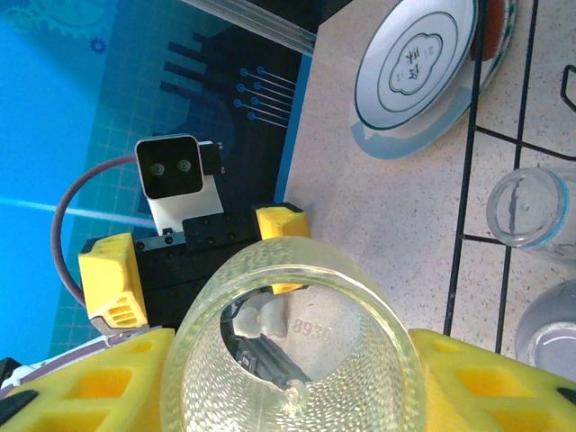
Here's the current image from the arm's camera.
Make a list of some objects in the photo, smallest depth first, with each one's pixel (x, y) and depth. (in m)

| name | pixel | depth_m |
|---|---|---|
| white plate | [422, 130] | 0.442 |
| white plate | [420, 46] | 0.461 |

